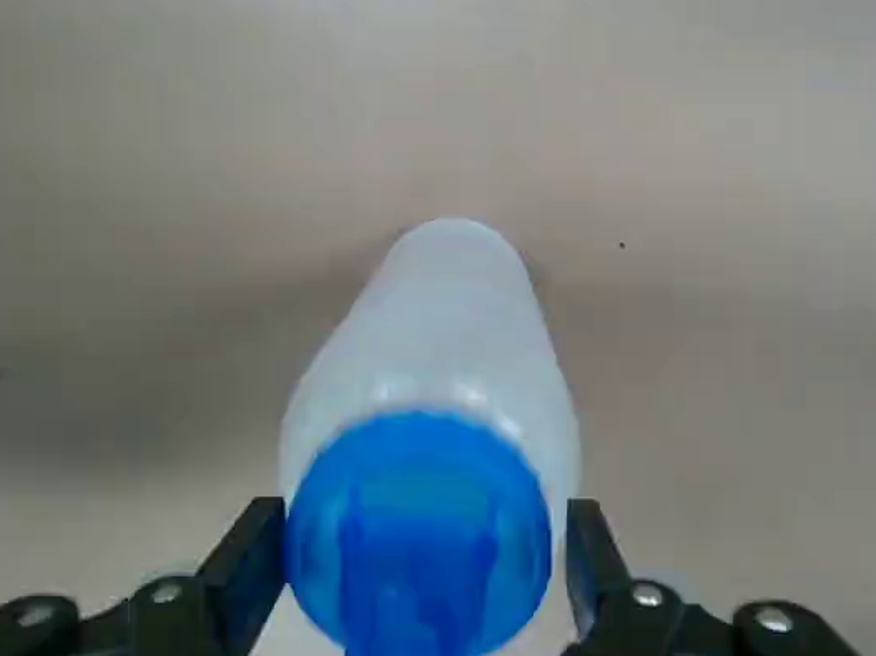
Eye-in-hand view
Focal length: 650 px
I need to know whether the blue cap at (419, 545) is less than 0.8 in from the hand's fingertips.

nope

